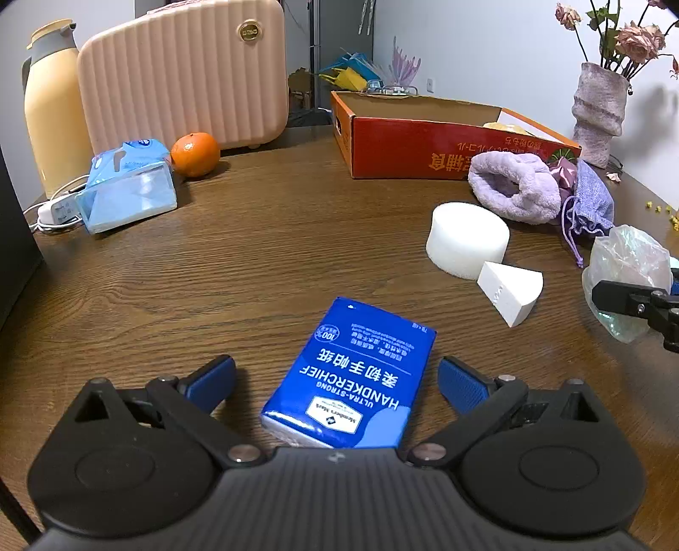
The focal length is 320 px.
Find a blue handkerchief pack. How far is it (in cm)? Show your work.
Location: (357, 373)
Edge pixels: (294, 361), (413, 404)
Apparent size = √((413 - 294)² + (404 - 361)²) = 127 px
True size ≈ 5.2 cm
Distance = focal length × true size / apparent size = 320 × 5.2 / 127 = 13.1 cm
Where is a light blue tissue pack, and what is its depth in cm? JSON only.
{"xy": [130, 191], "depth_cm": 24.9}
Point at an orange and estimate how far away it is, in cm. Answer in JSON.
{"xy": [195, 154], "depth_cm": 32.2}
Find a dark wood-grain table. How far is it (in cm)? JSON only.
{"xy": [263, 254], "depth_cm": 22.9}
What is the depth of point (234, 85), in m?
0.339
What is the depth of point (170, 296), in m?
0.195
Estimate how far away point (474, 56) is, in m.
1.108
